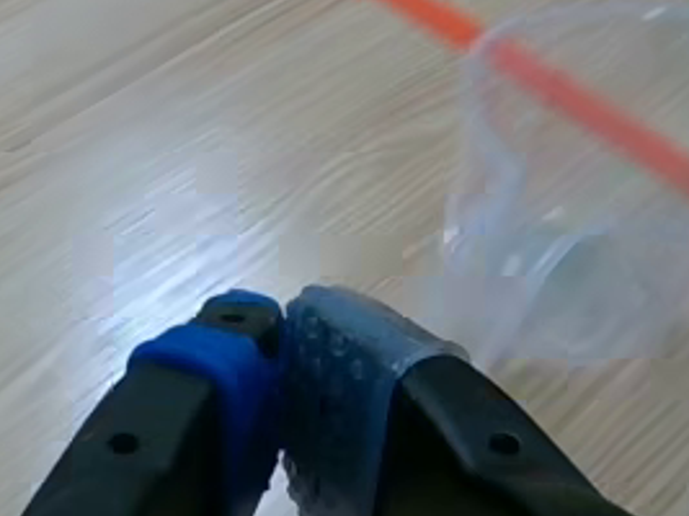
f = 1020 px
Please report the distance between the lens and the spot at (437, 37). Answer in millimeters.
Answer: I'd say 457 mm.
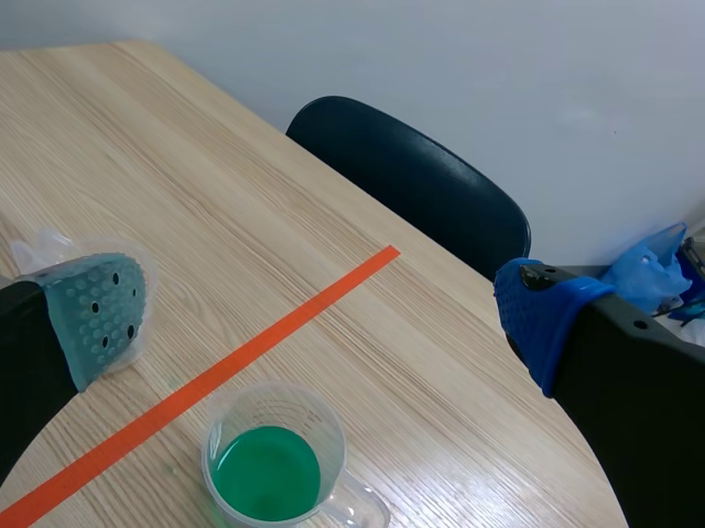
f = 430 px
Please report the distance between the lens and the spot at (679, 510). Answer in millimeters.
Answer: I'd say 65 mm.
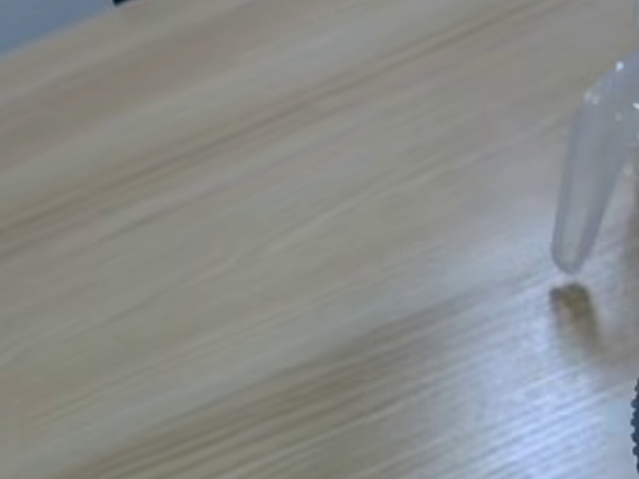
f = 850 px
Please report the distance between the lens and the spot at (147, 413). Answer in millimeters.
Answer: I'd say 380 mm.
